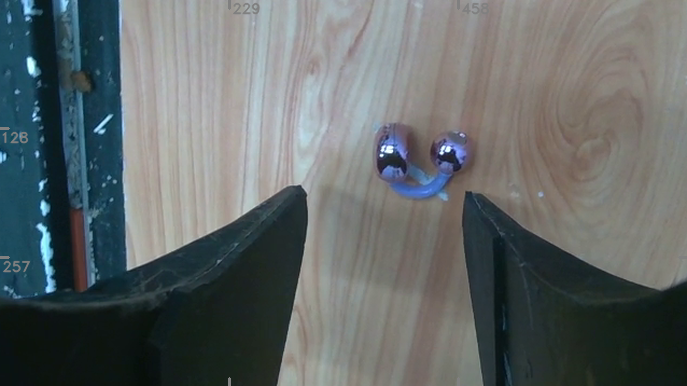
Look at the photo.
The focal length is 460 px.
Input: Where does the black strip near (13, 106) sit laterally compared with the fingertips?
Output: Left: 14.9 cm.
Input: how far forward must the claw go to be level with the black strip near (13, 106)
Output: About 4.6 cm.
